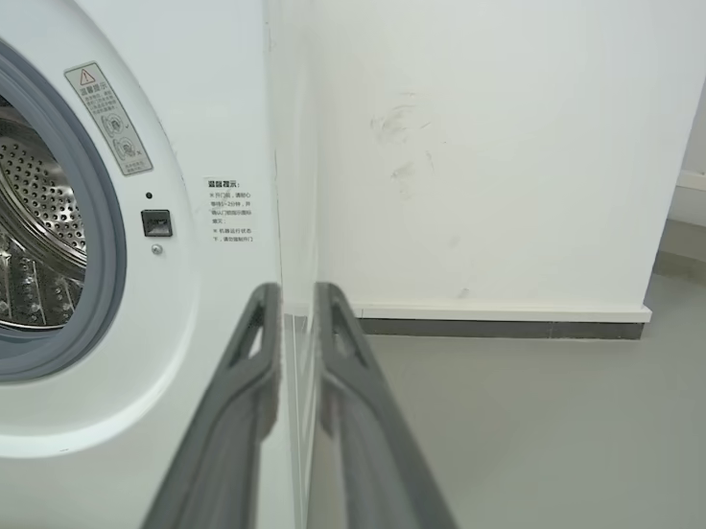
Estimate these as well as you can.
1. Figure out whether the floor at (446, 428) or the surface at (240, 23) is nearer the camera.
The surface at (240, 23).
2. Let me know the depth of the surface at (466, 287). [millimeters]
Approx. 1052 mm.
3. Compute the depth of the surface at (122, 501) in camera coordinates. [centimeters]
Approx. 47.4 cm.
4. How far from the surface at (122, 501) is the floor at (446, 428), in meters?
Approx. 0.546 m.
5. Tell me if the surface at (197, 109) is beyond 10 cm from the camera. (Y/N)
Y.
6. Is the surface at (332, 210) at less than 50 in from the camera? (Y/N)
Y.
